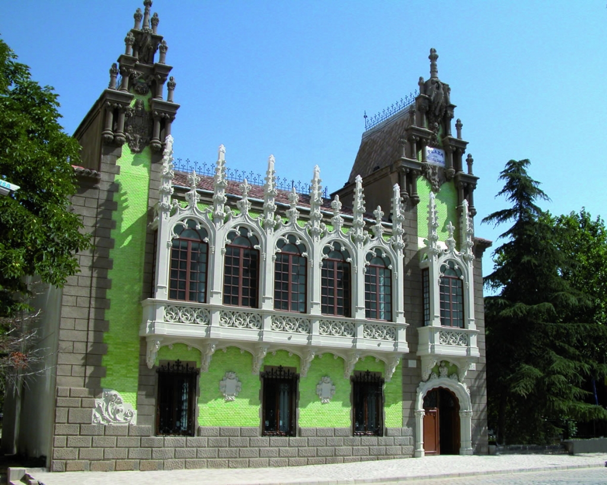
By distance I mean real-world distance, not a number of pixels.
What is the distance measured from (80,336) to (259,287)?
659 centimetres

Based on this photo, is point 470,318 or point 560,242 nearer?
point 470,318

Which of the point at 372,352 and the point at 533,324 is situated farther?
the point at 533,324

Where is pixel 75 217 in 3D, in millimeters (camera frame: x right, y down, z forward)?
(-6851, -748, 20469)

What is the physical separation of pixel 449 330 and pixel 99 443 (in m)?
14.9

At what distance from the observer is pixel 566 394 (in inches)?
1288

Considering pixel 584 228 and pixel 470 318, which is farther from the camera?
pixel 584 228

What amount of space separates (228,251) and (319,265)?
12.6 ft

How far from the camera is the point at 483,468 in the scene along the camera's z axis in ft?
79.4

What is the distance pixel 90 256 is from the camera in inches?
926

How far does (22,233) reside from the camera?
18.8 metres

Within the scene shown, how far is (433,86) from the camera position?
32.9 m

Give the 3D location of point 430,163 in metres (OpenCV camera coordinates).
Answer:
(6.00, -3.75, 32.12)

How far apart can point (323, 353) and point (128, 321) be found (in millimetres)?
7724

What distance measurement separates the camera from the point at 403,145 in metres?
31.3

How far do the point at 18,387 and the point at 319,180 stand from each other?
14.6 meters

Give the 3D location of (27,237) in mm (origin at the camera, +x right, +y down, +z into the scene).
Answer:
(-7560, -130, 18656)

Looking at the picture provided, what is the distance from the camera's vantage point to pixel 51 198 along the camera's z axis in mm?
19938

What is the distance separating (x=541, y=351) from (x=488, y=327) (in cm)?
304

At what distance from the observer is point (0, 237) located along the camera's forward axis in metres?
18.8

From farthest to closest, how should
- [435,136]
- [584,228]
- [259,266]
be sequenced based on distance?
[584,228] > [435,136] > [259,266]

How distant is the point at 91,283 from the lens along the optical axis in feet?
76.7

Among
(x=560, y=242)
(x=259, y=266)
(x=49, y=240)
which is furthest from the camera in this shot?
(x=560, y=242)
